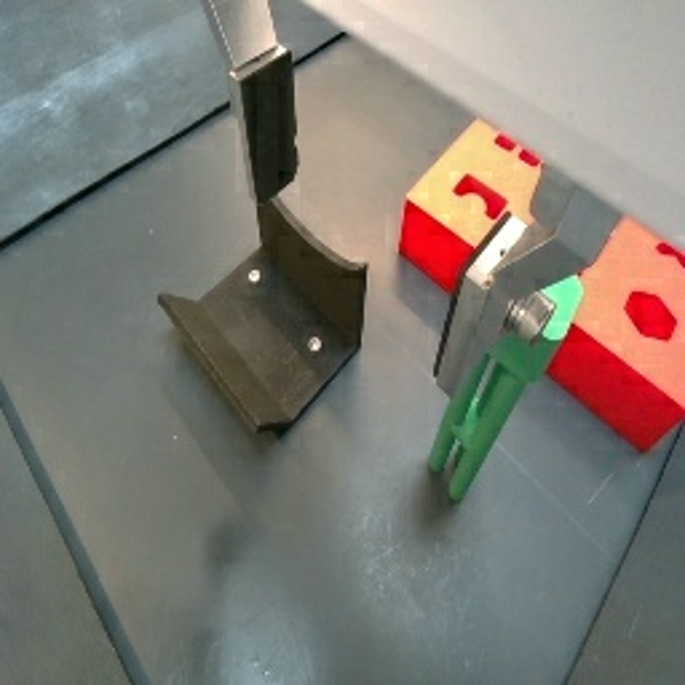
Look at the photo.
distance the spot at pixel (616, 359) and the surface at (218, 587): Around 28.9 cm, point to point.
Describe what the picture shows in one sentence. A robot gripper with a black cradle-like part on one side and a green two-pronged part on the other is held over a grey surface, with red blocks that have lighter tops and cut-out shapes nearby.
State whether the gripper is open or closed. The gripper is open.
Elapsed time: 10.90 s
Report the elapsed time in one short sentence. The elapsed time is 10.90 s.
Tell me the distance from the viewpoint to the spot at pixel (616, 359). Maybe 28.4 cm.
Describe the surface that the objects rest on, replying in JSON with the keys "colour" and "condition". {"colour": "grey", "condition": "smooth with some scratches and scuffs"}
